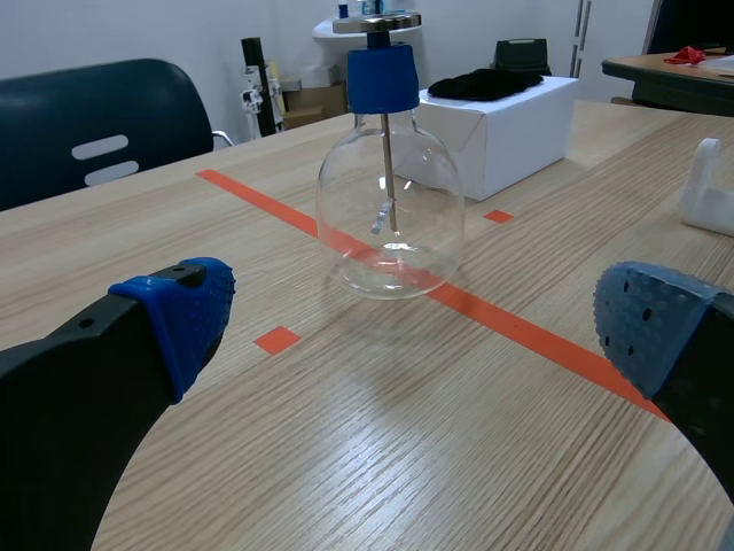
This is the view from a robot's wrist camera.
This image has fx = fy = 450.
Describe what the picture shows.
Two gripper fingers with blue textured tips reach over a light wooden table marked with orange tape, where a clear glass flask with a blue neck stands in front of a white box with a black fuzzy item on top.
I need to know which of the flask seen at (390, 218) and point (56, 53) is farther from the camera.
Point (56, 53)
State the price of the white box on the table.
Can't tell from the photo.
